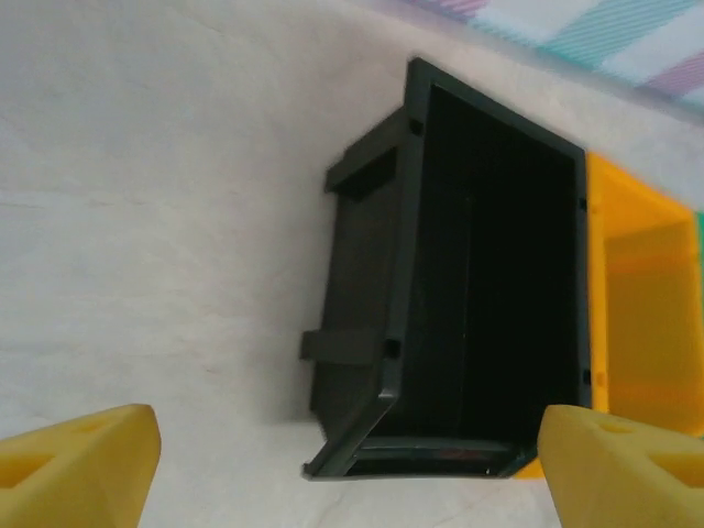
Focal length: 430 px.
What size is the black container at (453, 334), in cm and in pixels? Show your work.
Real span: about 17.9 cm
Edge pixels: (446, 74), (446, 474)
Span in the image = 474 - 74 = 400 px
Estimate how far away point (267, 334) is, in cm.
21.1
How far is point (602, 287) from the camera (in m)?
0.221
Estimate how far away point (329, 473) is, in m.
0.179
